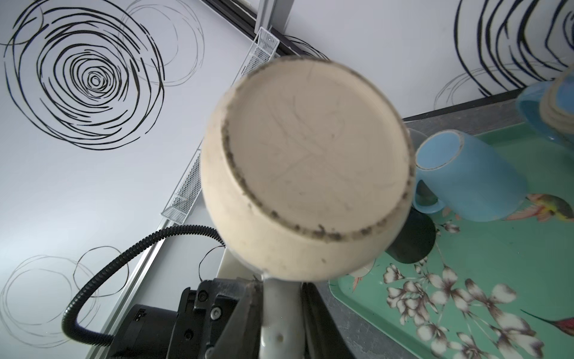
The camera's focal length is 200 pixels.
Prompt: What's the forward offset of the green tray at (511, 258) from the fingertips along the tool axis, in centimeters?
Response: 10

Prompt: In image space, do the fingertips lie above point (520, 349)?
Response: yes

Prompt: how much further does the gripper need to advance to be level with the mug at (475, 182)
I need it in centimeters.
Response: 14

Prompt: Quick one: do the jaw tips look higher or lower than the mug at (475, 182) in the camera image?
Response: lower

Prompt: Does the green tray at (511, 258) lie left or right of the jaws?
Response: right

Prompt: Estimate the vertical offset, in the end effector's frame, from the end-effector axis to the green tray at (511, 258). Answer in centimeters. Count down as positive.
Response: 9

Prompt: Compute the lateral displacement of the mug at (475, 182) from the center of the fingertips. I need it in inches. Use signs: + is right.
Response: 9

